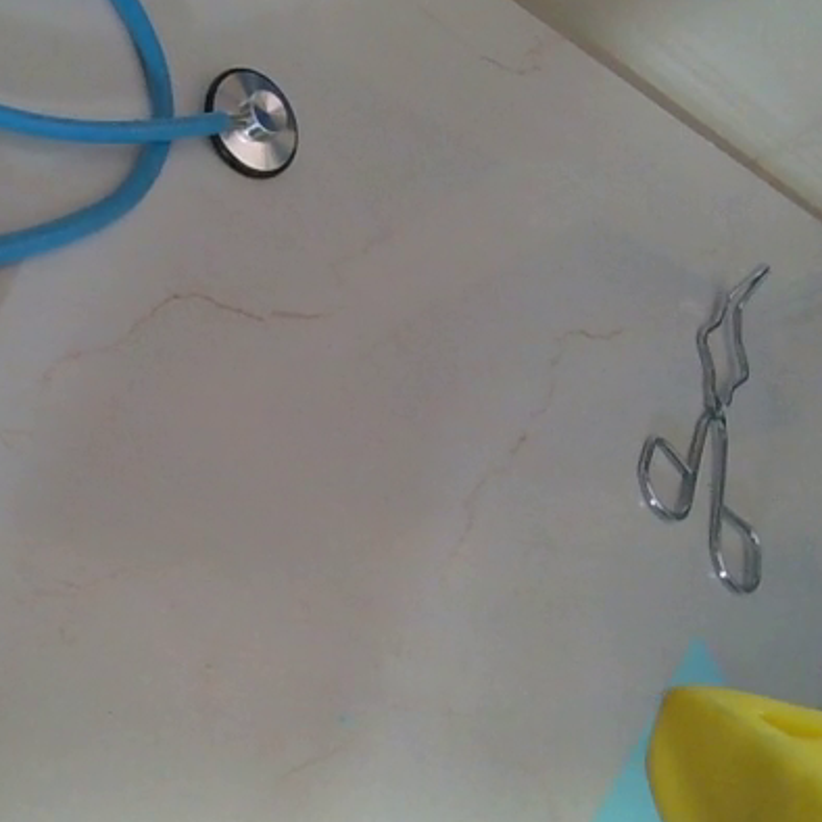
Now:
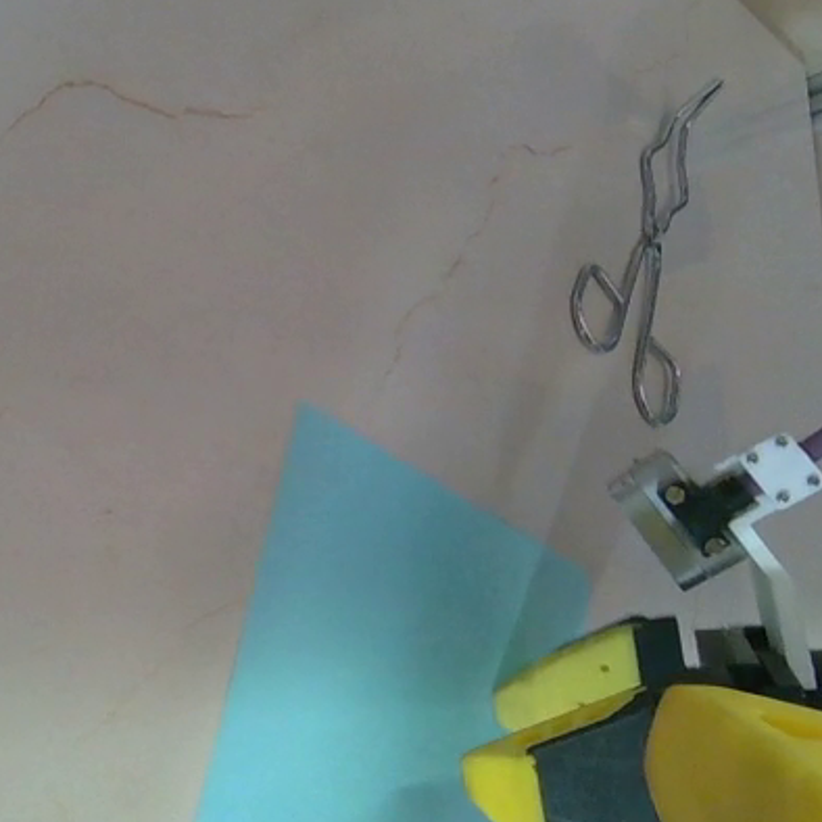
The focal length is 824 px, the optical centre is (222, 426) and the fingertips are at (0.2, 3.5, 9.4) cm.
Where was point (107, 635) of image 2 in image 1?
[206, 782]
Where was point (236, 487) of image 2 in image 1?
[321, 645]
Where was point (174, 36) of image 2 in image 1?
[262, 253]
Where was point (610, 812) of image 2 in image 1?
out of view
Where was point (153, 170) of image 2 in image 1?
[245, 363]
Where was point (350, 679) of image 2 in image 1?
out of view
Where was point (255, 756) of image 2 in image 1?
out of view
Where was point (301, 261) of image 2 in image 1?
[377, 439]
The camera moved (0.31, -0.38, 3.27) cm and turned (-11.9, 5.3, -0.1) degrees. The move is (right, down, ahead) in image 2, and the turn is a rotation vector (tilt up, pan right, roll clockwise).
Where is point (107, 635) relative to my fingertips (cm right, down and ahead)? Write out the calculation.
Match in image 1: (206, 782)
Lens distortion: too large to triangulate
Estimated depth ≈ 23.2 cm
Right of the camera = (x - centre x) × depth / focal length = (107 - 222) × 23.2 / 824 = -3.2 cm
Down from the camera = (y - centre y) × depth / focal length = (635 - 426) × 23.2 / 824 = 5.9 cm
Offset = (right, down, depth) - fingertips = (-3.2, 5.9, 23.2) - (0.2, 3.5, 9.4) = (-3.4, 2.4, 13.8) cm
Between the fingers? no
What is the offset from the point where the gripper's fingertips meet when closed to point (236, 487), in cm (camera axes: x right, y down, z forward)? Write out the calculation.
Match in image 1: (321, 645)
Lens distortion: small, but the point shifts too little to triangulate reliably
Estimated depth ≈ 26.7 cm
Right of the camera = (x - centre x) × depth / focal length = (236 - 222) × 26.7 / 824 = 0.5 cm
Down from the camera = (y - centre y) × depth / focal length = (487 - 426) × 26.7 / 824 = 2.0 cm
Offset = (right, down, depth) - fingertips = (0.5, 2.0, 26.7) - (0.2, 3.5, 9.4) = (0.3, -1.5, 17.3) cm
Between the fingers? no
